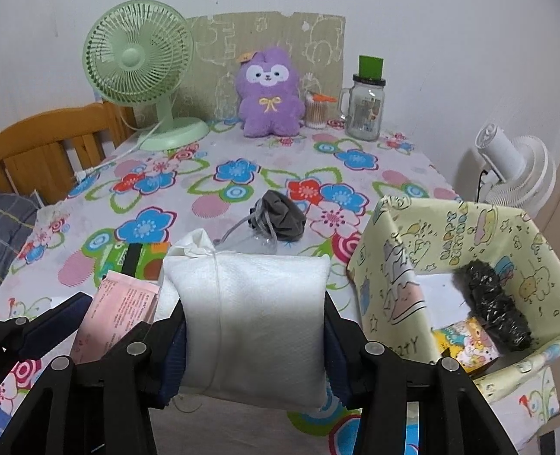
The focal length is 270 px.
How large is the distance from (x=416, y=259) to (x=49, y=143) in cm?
99.7

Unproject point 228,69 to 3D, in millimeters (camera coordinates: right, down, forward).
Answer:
(-118, -393, 568)

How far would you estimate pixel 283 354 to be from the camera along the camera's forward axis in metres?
0.092

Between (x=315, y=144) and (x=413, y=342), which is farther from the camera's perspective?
(x=315, y=144)

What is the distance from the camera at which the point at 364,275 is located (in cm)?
21.9

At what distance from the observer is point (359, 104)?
0.503 meters

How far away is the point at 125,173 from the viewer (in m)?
0.431

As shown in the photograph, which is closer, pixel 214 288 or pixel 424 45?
pixel 214 288

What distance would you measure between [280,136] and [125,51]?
0.358m

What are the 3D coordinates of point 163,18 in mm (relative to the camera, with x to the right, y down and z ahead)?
(-187, -359, 317)

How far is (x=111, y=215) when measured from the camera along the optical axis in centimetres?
33.6

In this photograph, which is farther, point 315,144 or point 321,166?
point 315,144

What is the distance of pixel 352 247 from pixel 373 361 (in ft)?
0.766

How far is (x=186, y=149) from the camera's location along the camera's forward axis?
502 millimetres

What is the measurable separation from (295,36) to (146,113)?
44.8 cm

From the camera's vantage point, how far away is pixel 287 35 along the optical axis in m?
0.516

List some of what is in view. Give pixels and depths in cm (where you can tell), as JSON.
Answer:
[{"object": "white fan", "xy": [517, 172]}, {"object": "green desk fan", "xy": [140, 68], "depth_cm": 35.6}, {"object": "purple plush toy", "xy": [267, 93], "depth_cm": 50.2}, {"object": "grey drawstring pouch", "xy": [282, 217], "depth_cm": 27.0}, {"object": "glass jar mug", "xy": [365, 106]}, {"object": "wooden chair", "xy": [45, 149], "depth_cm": 60.3}]

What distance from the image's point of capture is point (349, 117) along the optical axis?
1.759ft
